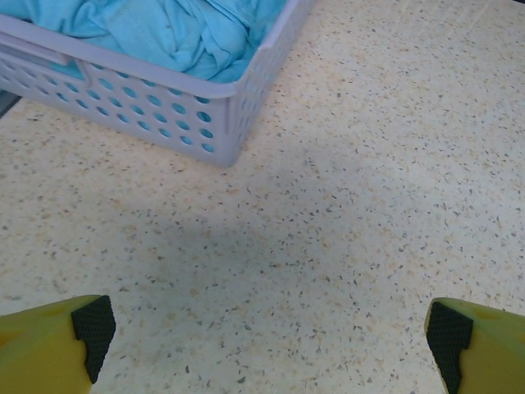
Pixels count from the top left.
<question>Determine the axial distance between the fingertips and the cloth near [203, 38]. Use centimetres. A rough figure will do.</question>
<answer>about 21 cm</answer>
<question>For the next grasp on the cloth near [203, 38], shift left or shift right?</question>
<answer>left</answer>
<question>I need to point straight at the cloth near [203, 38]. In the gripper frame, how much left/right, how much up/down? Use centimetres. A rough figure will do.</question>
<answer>left: 5 cm, then up: 7 cm</answer>
